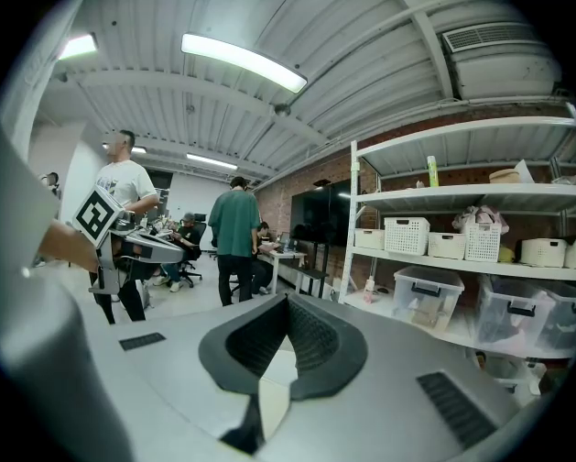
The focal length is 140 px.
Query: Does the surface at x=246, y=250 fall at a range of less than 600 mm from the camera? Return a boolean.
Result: False
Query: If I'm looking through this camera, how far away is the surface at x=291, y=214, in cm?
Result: 223 cm.
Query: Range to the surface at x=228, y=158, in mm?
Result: 3239 mm.
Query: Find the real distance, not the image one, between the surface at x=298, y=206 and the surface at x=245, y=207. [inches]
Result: 38 in.
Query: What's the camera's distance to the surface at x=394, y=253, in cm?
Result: 77 cm.
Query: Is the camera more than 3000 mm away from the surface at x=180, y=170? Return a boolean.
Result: True
